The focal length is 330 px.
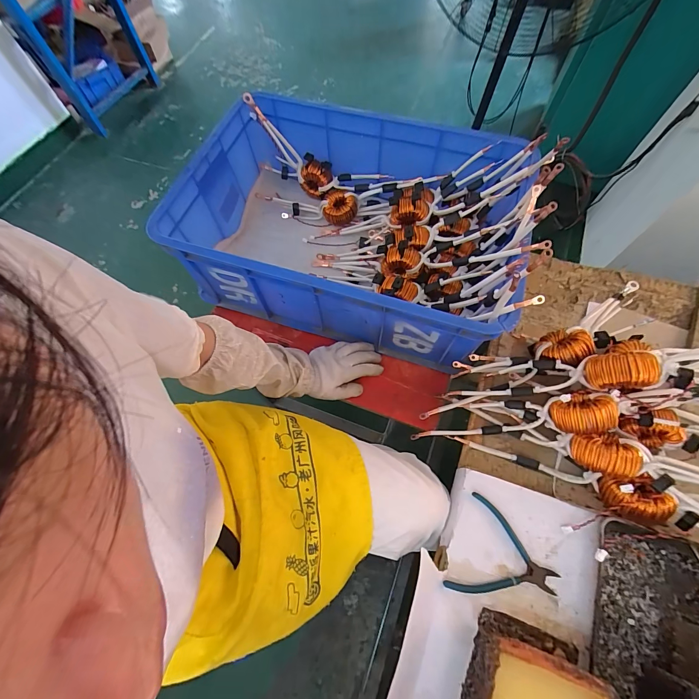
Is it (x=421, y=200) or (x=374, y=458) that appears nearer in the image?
(x=374, y=458)

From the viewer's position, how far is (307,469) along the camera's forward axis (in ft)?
1.531

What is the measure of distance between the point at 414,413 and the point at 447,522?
184mm

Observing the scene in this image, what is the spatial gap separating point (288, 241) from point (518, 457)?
0.649 metres

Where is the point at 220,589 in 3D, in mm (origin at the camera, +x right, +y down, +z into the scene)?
(-159, 295, 407)

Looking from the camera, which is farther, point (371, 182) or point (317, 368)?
point (371, 182)

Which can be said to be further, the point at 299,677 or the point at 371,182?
the point at 299,677

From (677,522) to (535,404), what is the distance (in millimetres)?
221

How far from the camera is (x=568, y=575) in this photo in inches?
17.77

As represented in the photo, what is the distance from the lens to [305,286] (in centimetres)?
52.2

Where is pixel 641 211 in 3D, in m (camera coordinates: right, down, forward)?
(1.118, -0.529, 1.267)

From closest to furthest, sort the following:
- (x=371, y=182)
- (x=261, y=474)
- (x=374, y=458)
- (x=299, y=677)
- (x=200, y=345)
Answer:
1. (x=200, y=345)
2. (x=261, y=474)
3. (x=374, y=458)
4. (x=371, y=182)
5. (x=299, y=677)

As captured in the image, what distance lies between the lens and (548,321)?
0.641 metres

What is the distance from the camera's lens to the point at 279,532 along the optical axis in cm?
43.6

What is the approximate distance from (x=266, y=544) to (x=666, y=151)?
163.6 centimetres

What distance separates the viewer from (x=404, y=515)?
45.9 cm

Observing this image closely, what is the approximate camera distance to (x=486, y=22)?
139.9 centimetres

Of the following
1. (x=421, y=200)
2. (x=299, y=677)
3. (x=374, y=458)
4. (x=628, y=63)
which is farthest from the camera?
(x=628, y=63)

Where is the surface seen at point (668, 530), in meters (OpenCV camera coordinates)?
(0.431, 0.244, 0.447)

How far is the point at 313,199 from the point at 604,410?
0.737m

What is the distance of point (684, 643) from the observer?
1.274ft

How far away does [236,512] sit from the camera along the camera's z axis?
1.470ft

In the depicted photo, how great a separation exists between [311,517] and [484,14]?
192.8cm
